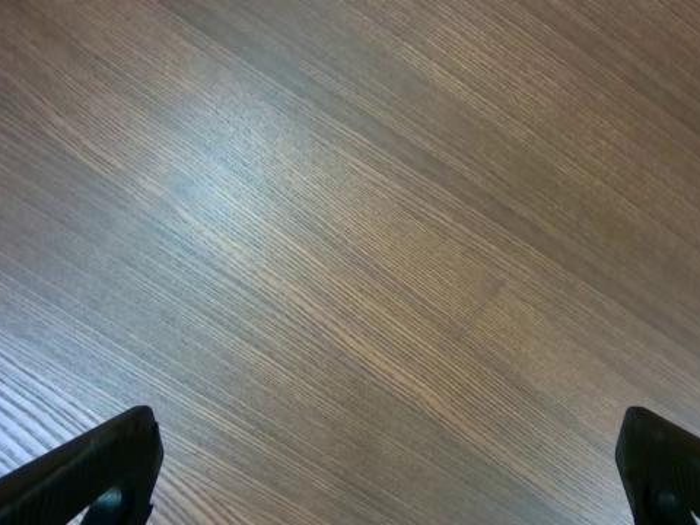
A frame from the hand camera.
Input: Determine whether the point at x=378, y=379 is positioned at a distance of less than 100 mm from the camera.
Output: no
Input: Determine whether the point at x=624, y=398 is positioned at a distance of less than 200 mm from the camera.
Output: no
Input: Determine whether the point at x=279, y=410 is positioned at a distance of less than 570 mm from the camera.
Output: yes
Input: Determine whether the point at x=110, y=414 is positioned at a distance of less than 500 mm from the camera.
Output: yes
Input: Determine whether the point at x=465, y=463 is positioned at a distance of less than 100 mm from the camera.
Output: no
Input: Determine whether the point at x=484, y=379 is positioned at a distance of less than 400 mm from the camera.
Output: yes
